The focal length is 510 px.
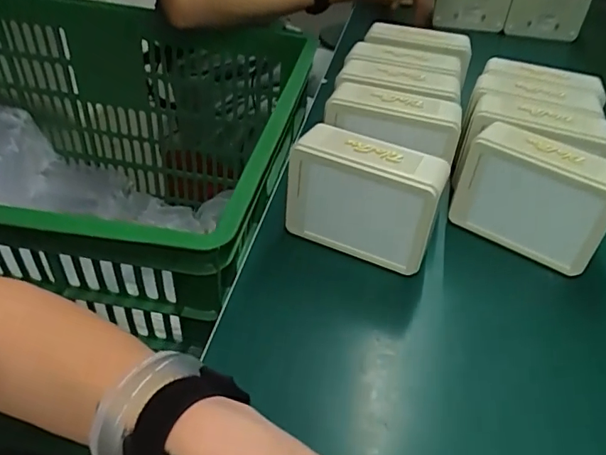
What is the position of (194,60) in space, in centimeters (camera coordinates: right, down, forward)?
(-17.7, -27.3, 83.8)

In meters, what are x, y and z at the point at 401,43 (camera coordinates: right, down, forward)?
(0.123, -0.229, 0.633)

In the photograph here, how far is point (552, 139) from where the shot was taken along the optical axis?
47.3 centimetres

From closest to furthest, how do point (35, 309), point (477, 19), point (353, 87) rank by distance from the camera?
point (35, 309) → point (353, 87) → point (477, 19)

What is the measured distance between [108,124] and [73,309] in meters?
0.663

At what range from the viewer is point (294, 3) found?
2.221 ft

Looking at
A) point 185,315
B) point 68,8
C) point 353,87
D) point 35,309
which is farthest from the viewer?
point 68,8

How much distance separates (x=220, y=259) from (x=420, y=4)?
0.632 metres

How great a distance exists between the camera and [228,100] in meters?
0.881

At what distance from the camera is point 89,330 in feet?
0.957

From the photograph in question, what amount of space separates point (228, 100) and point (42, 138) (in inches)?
13.62

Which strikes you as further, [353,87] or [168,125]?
[168,125]

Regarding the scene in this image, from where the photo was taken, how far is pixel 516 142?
466 millimetres

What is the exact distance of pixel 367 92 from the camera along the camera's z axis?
0.532m

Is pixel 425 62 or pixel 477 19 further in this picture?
pixel 477 19

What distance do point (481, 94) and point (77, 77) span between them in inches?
25.44

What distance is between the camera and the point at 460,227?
531mm

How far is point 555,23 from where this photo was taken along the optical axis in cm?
85.2

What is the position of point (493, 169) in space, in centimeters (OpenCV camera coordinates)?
(17.7, -5.4, 47.2)

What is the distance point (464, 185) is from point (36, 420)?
1.324 ft

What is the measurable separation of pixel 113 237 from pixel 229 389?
0.195 meters

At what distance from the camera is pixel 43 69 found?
84.9cm
